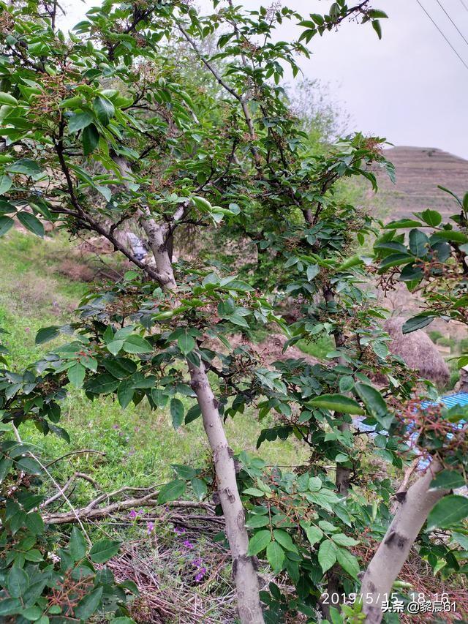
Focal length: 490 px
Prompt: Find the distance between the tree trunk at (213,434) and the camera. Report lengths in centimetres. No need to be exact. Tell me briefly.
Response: The tree trunk at (213,434) sits about 121 centimeters away.

